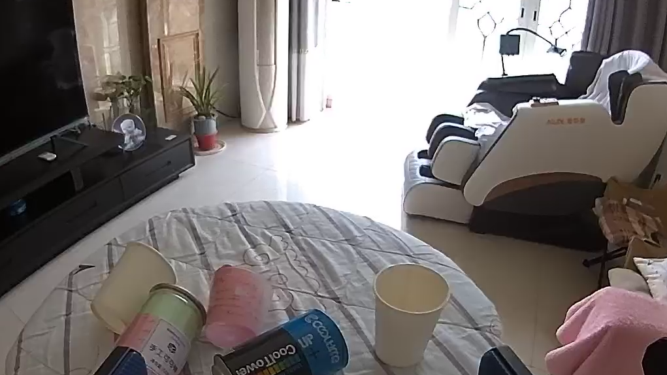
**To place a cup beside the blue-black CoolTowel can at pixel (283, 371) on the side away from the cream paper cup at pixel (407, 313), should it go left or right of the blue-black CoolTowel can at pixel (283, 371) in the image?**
left

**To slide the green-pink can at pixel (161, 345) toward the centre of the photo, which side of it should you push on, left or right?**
left

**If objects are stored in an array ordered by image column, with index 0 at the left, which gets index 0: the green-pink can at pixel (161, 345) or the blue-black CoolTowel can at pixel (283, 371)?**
the green-pink can

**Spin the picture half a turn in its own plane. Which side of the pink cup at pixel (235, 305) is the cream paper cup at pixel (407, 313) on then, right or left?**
left

